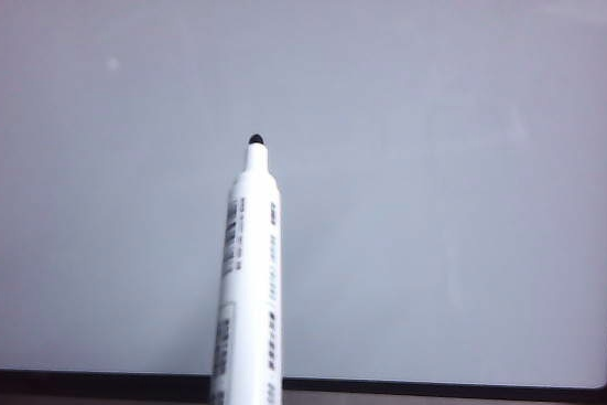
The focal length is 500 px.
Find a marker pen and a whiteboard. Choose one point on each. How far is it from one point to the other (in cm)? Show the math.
Marker pen: pixel (246, 385), depth ≈ 9.8 cm
Whiteboard: pixel (448, 138), depth ≈ 35.4 cm
Offset in the image plane ≈ 16.4 cm
Depth offset = 35.4 - 9.8 = 25.6 cm
Total distance = √(offset in the image plane² + depth offset²) = √(16.4² + 25.6²) = 30.4 cm
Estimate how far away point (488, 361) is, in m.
0.439
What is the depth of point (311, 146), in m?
0.384
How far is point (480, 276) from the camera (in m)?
0.401
